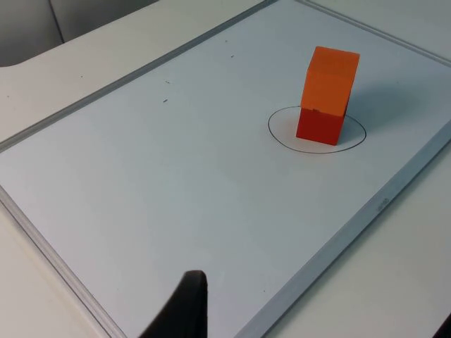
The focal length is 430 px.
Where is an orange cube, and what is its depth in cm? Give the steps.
Position in the image: (330, 79)
Edges: (314, 141), (337, 49)
Size in pixels = sqrt((337 - 314)**2 + (141 - 49)**2) = 95 px
Actual size ~ 11.0 cm
Distance from the camera = focal length * actual size / size in pixels = 430 * 11.0 / 95 = 49.8 cm
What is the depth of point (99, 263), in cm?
43.5
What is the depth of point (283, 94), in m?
0.60
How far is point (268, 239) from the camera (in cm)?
44.7
